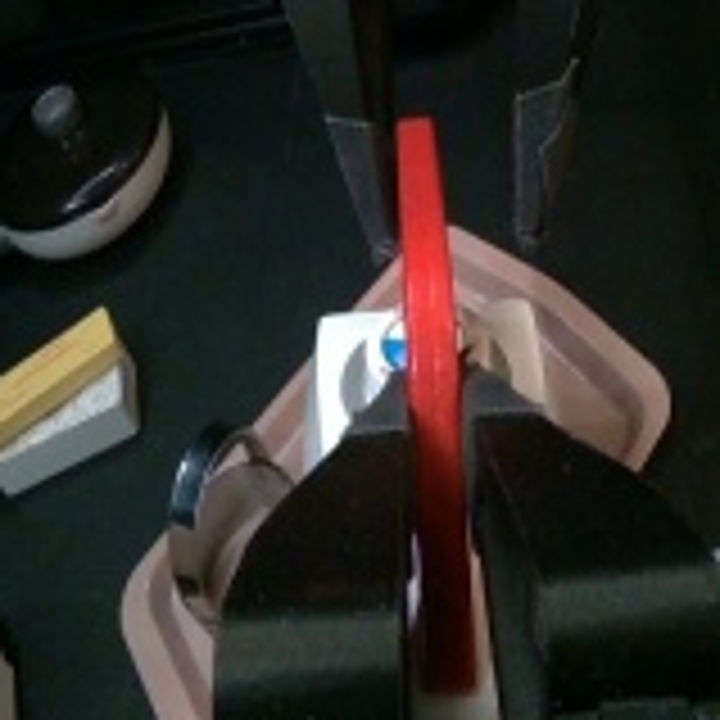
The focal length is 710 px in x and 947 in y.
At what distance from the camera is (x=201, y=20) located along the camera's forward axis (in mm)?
533

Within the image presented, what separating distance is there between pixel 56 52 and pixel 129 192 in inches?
7.93

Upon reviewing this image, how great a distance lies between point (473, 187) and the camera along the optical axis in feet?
1.333

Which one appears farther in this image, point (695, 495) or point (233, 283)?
point (233, 283)

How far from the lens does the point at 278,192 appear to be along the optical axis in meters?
0.442

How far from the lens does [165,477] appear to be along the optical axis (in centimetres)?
36.3

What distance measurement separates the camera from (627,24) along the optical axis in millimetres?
443

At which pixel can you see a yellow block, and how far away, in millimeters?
(52,391), 365 millimeters

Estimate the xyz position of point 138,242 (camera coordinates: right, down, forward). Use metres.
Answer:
(-0.137, -0.056, 0.451)

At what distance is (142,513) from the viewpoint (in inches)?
14.00

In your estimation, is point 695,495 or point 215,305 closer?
point 695,495

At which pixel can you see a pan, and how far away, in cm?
(65, 142), 43.2 cm

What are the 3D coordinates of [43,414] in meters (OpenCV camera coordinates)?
(-0.157, 0.020, 0.369)

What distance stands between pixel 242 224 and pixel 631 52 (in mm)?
259

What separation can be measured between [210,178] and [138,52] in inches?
5.76

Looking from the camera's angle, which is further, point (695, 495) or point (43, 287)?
point (43, 287)

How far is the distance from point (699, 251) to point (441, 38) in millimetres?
218

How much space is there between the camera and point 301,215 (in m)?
0.428

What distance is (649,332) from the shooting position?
332 mm

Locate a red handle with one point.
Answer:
(427, 337)
